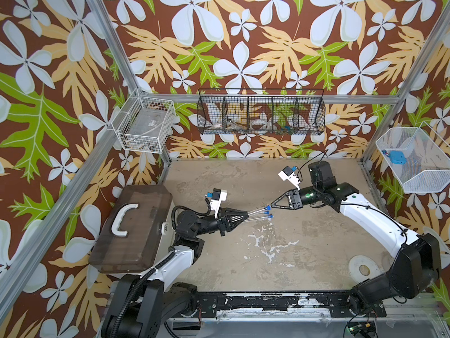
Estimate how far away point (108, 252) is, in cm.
75.9
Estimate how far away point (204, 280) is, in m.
0.814
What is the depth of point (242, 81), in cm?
90.2
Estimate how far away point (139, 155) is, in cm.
98.4
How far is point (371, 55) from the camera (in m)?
0.824
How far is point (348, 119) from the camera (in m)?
1.057
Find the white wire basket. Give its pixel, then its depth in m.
(144, 124), 0.872 m
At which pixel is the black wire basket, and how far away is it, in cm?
(224, 111), 98.7 cm
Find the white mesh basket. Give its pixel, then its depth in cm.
(423, 162), 82.3 cm
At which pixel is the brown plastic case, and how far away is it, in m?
(129, 238), 0.716 m
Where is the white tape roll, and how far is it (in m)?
(362, 268), 0.840 m
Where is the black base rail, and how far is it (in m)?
(217, 304), 0.760 m
